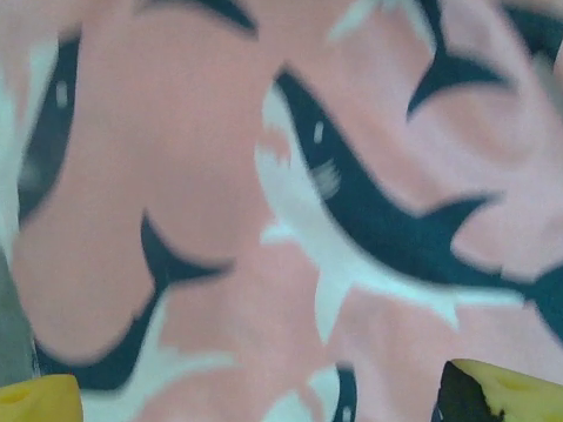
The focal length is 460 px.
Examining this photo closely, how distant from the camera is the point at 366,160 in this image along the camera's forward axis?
0.20 metres

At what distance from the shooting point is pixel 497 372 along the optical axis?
8.6 centimetres

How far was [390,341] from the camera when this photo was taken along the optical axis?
0.710 feet

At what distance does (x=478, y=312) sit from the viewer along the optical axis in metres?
0.22

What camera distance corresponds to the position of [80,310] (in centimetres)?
19.6

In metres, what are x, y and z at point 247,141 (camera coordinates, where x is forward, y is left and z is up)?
(0.192, 0.014, 0.029)

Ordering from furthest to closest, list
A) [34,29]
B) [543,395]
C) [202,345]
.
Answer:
1. [202,345]
2. [34,29]
3. [543,395]

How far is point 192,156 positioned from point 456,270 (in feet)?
0.42

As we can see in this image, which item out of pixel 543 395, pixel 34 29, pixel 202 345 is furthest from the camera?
pixel 202 345

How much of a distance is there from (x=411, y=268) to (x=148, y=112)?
13.3 cm

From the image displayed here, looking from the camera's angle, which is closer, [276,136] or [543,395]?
[543,395]

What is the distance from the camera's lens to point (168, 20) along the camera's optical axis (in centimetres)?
18.0

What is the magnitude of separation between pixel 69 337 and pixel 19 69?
115mm

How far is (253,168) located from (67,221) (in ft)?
0.27

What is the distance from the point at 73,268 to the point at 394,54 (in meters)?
0.16

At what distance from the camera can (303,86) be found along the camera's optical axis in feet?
0.63

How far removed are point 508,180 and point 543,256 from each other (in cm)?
4.1

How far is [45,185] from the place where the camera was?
0.606 ft

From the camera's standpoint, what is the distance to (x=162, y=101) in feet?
0.61

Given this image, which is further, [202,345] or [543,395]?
[202,345]

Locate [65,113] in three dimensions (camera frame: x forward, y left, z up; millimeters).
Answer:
(181, 87, 39)

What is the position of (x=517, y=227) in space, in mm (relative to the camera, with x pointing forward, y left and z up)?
(214, -106, -7)

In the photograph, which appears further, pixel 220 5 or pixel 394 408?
pixel 394 408
